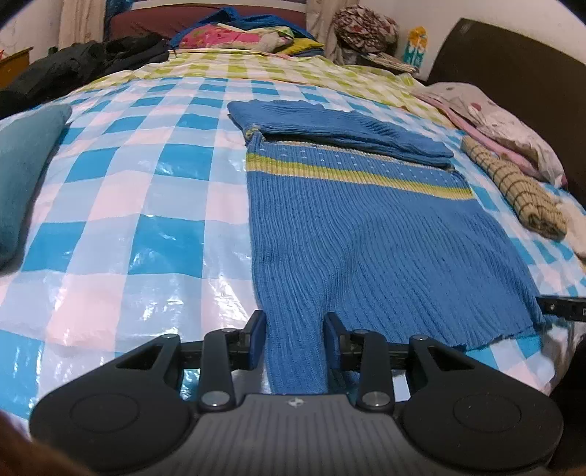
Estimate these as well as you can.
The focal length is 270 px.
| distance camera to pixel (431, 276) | 8.4 in |
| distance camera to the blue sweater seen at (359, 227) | 9.0 in |
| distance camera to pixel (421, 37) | 53.1 in |
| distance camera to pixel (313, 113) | 14.1 in |
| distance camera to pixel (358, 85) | 30.6 in |
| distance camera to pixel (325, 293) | 7.0 in |
